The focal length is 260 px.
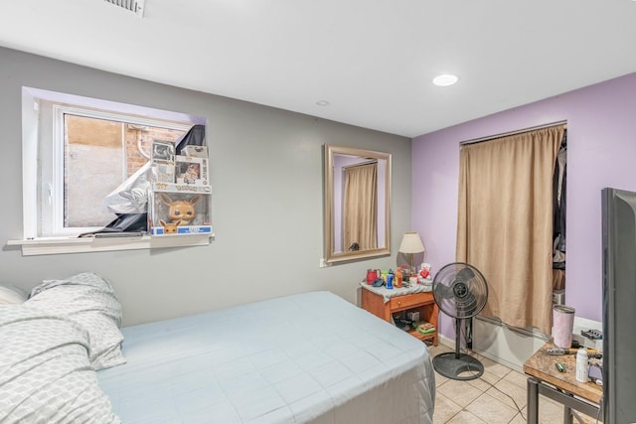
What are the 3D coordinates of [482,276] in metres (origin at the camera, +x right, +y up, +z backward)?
(1.43, -0.56, -2.25)

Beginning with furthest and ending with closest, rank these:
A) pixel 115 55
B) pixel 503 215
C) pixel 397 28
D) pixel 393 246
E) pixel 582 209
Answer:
pixel 393 246 > pixel 503 215 > pixel 582 209 > pixel 115 55 > pixel 397 28

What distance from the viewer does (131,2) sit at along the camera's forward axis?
1.12 metres

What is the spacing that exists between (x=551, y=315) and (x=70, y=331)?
10.0ft

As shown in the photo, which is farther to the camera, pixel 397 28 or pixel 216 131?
pixel 216 131

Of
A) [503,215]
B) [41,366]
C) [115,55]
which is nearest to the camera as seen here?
[41,366]

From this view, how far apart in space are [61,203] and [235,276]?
1.26m

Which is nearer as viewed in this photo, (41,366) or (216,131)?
(41,366)

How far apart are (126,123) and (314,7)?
1639mm

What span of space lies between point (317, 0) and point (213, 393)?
177 centimetres

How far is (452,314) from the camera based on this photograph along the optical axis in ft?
7.60

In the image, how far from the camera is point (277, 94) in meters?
2.02

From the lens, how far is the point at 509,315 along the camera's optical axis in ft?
7.46

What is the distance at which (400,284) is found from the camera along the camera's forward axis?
270 cm

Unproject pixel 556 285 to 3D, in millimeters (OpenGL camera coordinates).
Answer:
(1964, -607, -2133)

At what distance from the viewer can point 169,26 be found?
4.17 feet

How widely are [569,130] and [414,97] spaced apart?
117cm

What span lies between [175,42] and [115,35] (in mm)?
280

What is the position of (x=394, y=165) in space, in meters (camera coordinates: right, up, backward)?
(0.91, 0.56, -3.09)

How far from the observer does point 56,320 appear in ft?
3.49

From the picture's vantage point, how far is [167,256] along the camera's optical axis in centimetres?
189

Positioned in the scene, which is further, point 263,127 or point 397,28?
point 263,127

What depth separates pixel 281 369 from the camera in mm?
1308
